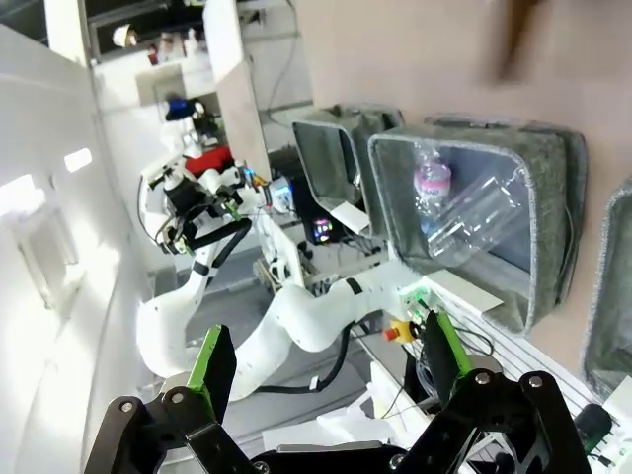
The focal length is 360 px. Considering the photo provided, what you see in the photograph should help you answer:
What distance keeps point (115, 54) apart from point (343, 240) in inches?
181.89

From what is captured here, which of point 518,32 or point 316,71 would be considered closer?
point 518,32

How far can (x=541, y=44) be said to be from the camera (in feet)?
0.944

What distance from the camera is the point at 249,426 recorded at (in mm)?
3214

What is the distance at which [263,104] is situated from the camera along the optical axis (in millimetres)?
1955

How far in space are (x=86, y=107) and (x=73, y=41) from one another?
1.007 meters

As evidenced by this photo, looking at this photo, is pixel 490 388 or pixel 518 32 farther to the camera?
pixel 518 32

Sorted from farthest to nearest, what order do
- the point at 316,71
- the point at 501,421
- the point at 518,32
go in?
the point at 316,71 → the point at 518,32 → the point at 501,421

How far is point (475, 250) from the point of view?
507 mm

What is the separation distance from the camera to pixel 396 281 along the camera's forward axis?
0.915 meters

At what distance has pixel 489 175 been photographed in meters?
0.439

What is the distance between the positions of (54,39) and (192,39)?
212.0 cm

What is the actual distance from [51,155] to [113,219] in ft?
5.882

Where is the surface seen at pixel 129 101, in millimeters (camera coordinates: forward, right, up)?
(4634, -2818, 2171)

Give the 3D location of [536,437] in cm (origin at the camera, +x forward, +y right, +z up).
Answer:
(7.3, 5.9, -5.1)

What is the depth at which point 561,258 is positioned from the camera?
0.328m

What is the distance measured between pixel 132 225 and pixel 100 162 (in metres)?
1.197

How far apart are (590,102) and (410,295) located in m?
0.711

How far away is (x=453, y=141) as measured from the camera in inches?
13.86

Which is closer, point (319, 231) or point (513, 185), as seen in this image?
point (513, 185)

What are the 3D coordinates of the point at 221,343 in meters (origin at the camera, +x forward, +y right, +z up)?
(0.128, -0.035, -0.037)

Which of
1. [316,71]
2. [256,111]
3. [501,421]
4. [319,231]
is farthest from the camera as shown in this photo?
[319,231]

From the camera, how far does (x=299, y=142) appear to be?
2.681 ft
